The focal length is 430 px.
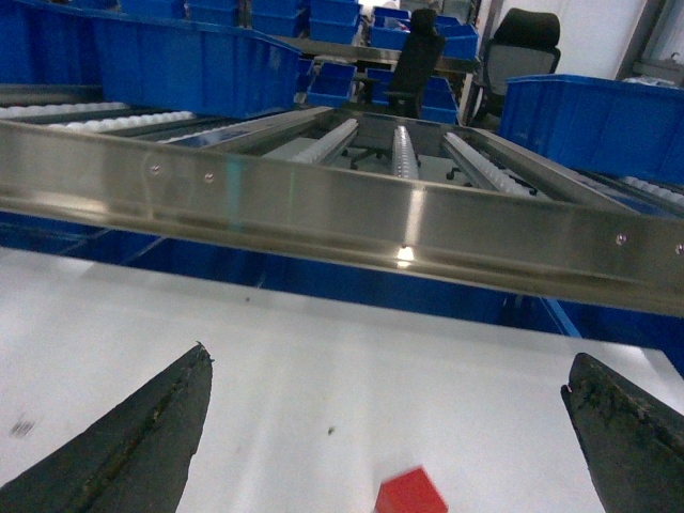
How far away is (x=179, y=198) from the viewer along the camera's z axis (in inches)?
17.51

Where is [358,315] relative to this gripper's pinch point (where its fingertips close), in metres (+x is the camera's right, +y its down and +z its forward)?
(-0.001, 0.036, 0.410)

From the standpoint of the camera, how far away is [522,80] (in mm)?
1045

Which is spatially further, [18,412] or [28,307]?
[28,307]

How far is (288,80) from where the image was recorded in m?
1.13

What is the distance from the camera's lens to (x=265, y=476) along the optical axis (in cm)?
33.4

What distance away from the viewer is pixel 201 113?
35.96 inches

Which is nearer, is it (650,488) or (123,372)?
(650,488)

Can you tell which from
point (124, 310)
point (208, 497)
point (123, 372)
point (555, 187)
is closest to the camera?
point (208, 497)

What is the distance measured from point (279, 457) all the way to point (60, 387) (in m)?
0.21

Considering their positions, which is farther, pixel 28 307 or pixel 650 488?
pixel 28 307

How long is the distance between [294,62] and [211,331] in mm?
915

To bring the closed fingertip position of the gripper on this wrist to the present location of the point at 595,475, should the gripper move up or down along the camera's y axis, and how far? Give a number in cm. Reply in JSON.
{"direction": "down", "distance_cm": 2.1}

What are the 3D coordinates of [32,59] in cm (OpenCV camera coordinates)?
(-62.0, -40.2, 83.1)

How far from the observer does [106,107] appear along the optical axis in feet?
2.79

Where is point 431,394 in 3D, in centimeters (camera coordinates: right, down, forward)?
(7.8, 12.7, 42.3)

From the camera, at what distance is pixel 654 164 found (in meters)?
0.86

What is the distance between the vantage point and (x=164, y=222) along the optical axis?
0.46 m

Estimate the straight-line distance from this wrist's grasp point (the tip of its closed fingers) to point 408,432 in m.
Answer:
0.31

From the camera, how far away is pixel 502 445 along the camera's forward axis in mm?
383

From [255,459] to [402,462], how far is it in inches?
4.73

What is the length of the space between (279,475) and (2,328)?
0.33 m

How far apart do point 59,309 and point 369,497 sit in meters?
0.38

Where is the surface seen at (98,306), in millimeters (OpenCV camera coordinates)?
(-281, 45, 476)

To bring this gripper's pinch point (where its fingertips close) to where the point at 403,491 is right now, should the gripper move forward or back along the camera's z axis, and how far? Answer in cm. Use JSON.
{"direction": "forward", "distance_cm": 19.7}

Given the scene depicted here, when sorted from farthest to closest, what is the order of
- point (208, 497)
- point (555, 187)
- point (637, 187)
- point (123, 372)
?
point (637, 187), point (555, 187), point (123, 372), point (208, 497)

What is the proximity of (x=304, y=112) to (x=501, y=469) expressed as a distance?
2.996 ft
